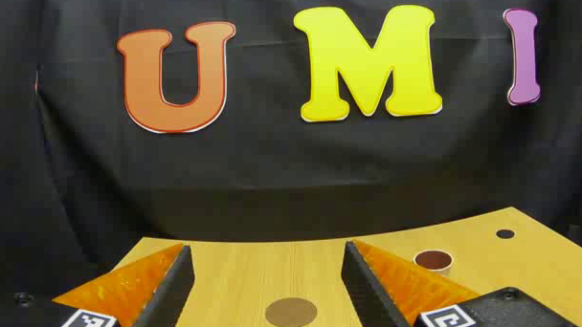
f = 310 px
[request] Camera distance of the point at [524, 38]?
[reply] In this image, the depth of the point at [524, 38] is roughly 57.0cm.
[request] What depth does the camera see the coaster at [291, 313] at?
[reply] From where the picture was taken, the coaster at [291, 313] is about 43.2cm away.
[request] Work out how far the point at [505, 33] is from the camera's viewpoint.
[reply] The camera is separated from the point at [505, 33] by 58.8cm.
